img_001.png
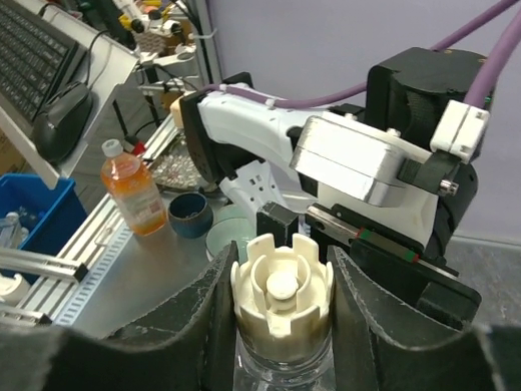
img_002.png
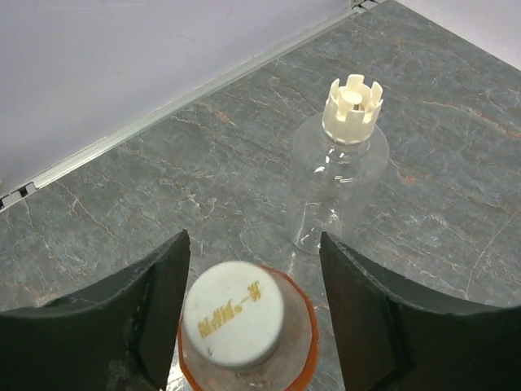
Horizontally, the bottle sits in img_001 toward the left.
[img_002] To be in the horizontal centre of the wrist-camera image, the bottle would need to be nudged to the left.
